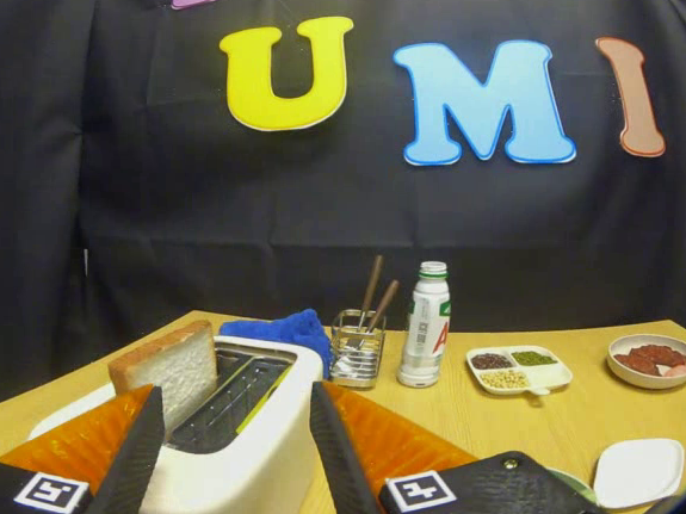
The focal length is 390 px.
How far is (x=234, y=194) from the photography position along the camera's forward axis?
2.663 feet

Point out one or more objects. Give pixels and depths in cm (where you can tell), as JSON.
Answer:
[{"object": "fluffy cloth", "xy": [283, 330], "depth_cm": 58.9}, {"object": "bread slice", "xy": [172, 367], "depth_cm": 20.2}, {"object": "toaster", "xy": [223, 489], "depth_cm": 12.8}, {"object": "clear glassy cup", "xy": [354, 348]}, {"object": "tabletop", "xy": [533, 423], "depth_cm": 41.8}, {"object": "glossy plastic bottle", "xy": [425, 326], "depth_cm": 51.9}]

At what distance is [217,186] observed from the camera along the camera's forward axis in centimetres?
81.7

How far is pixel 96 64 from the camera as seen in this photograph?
837 millimetres

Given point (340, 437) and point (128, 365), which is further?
point (128, 365)

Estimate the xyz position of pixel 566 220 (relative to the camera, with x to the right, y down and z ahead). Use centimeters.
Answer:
(46.5, -7.4, 70.4)

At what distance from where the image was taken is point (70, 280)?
87.8 centimetres

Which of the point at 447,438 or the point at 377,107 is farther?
the point at 377,107

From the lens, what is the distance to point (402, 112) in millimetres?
742

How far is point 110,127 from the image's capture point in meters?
0.845

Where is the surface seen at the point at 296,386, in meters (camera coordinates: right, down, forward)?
(-0.025, 0.094, 0.234)

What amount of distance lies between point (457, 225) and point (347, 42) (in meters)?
0.504

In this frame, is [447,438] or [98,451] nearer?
[98,451]

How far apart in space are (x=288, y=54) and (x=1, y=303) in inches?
37.64

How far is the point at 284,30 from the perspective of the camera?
763mm

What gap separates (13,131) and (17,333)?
1.923 feet

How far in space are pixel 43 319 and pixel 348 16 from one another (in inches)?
45.30

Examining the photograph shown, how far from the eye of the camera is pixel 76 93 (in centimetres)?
83.2
